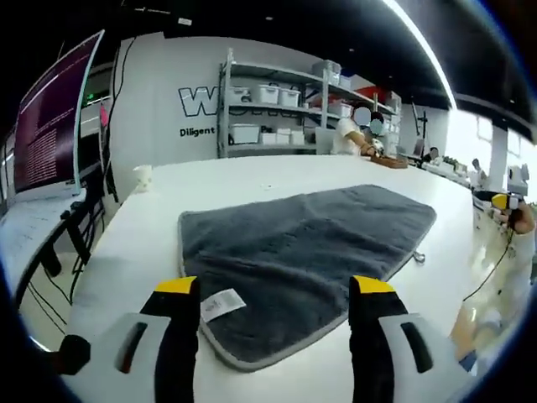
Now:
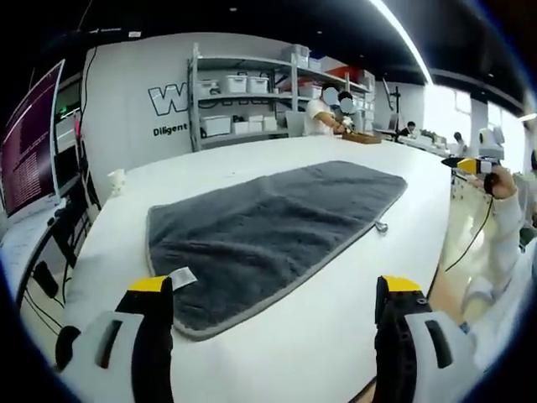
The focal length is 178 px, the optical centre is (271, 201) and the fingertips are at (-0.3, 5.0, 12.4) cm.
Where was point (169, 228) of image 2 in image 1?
[207, 240]
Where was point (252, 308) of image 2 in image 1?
[308, 337]
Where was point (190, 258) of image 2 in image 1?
[234, 278]
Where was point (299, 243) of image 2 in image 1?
[349, 270]
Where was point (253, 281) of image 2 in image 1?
[309, 309]
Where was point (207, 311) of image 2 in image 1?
[260, 340]
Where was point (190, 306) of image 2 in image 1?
[239, 334]
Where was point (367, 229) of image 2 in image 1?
[407, 259]
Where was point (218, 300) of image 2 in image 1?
[272, 329]
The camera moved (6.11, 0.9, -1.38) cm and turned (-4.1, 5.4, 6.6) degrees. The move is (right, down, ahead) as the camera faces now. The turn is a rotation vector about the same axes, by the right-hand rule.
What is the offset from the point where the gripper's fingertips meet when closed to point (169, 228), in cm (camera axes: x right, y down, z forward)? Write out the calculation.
In image 1: (207, 240)
Lens distortion: too large to triangulate
Depth ~ 29.0 cm
Right of the camera ~ -19.0 cm
Down from the camera ~ 5.1 cm
Offset = (right, down, depth) - fingertips = (-19.0, 5.1, 29.0) - (-0.3, 5.0, 12.4) = (-18.7, 0.1, 16.6) cm
If I closed now, would that point be between the fingertips? no
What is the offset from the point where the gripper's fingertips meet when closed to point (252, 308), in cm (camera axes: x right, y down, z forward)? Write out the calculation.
In image 1: (308, 337)
Lens distortion: too large to triangulate
Depth ~ 17.0 cm
Right of the camera ~ -2.2 cm
Down from the camera ~ 11.8 cm
Offset = (right, down, depth) - fingertips = (-2.2, 11.8, 17.0) - (-0.3, 5.0, 12.4) = (-1.9, 6.8, 4.6) cm
If I closed now, would that point be between the fingertips? no
